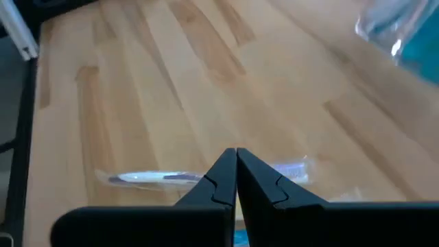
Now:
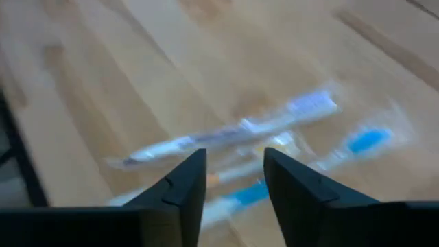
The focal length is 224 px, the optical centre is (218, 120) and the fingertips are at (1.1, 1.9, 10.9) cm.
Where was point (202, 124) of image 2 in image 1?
[190, 165]
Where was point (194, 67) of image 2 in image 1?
[200, 117]
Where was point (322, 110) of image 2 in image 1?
[296, 179]
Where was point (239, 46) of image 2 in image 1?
[242, 110]
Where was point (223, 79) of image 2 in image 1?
[221, 133]
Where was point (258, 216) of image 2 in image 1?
out of view
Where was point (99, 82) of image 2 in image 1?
[116, 106]
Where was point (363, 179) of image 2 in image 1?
out of view
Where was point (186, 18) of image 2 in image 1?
[205, 77]
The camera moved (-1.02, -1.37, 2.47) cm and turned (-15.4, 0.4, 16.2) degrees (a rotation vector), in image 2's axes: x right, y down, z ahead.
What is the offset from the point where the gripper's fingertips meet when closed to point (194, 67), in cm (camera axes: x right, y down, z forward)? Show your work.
Same point in image 1: (200, 117)
Lens distortion: small
Without the rotation = (200, 117) rotated by (15.4, -0.4, -16.2) degrees = (189, 62)
Shift in x = 189 - 194 = -5 px, too small to triangulate
Estimated depth ~ 22.1 cm
Right of the camera = (x - centre x) * depth / focal length = (194 - 218) * 22.1 / 224 = -2.4 cm
Down from the camera = (y - centre y) * depth / focal length = (67 - 120) * 22.1 / 224 = -5.2 cm
Offset = (right, down, depth) - fingertips = (-2.4, -5.2, 22.1) - (1.1, 1.9, 10.9) = (-3.5, -7.1, 11.2) cm
Would the fingertips close on that exact spot? no
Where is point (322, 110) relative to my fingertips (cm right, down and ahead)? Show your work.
Same point in image 1: (296, 179)
Lens distortion: small
Without the rotation = (296, 179) rotated by (15.4, -0.4, -16.2) degrees = (297, 95)
Shift in x = 297 - 322 = -25 px
Pixels from centre = 297 - 218 = 79 px
Depth = (focal length * move right - pixels from centre * move ahead) / shift = (224 * (-1.02) - 79 * 2.47) / (-25) = (-228.48 - 195.13) / (-25) = -423.61 / (-25) = 16.9 cm
Right of the camera = (x - centre x) * depth / focal length = (322 - 218) * 16.9 / 224 = 7.8 cm
Down from the camera = (y - centre y) * depth / focal length = (110 - 120) * 16.9 / 224 = -0.8 cm
Offset = (right, down, depth) - fingertips = (7.8, -0.8, 16.9) - (1.1, 1.9, 10.9) = (6.7, -2.7, 6.0) cm
Would the fingertips close on that exact spot? no
